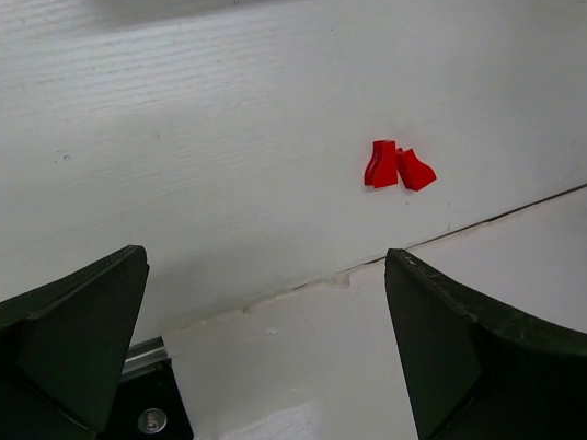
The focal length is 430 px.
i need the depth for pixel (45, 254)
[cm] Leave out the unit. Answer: 26.1
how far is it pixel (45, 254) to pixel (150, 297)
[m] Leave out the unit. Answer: 0.071
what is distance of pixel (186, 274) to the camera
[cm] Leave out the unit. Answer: 29.3
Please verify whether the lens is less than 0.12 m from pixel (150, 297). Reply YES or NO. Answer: NO
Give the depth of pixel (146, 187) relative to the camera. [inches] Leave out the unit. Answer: 10.7
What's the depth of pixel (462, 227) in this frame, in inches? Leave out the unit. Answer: 14.2
